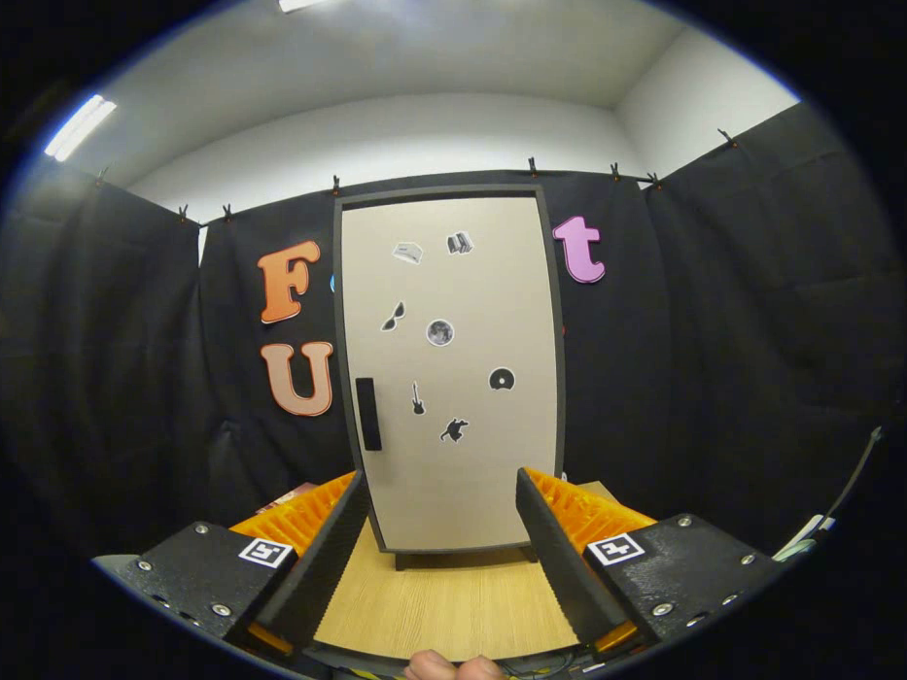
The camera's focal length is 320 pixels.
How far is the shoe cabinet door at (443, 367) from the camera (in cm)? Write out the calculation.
Actual span: about 38.1 cm
Edges: (341, 377), (564, 357)
Span in pixels = sqrt((564 - 341)^2 + (377 - 357)^2) = 224 px
Depth = focal length * actual span / span in pixels = 320 * 38.1 / 224 = 54.4 cm
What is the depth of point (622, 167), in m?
1.111
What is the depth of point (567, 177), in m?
1.065
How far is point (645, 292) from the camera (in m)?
1.026
